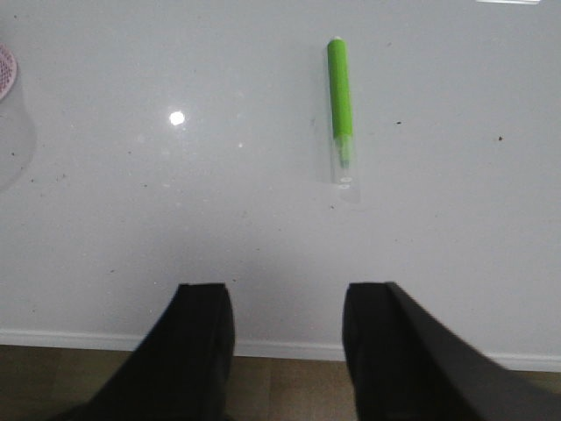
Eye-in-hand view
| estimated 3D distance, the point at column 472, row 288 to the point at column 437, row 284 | 0.9 inches |
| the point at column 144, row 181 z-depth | 13.3 inches |
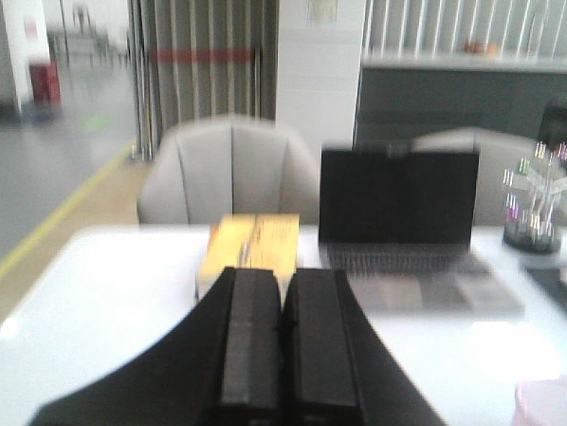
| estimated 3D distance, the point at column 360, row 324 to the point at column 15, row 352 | 26.7 inches |
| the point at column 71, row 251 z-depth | 34.3 inches |
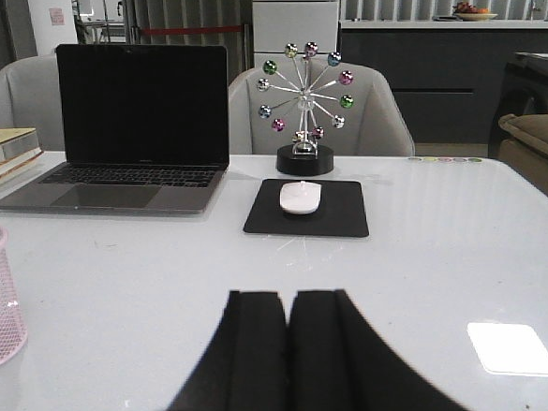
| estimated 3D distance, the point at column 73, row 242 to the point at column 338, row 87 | 25.8 inches |
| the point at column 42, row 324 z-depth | 16.9 inches |
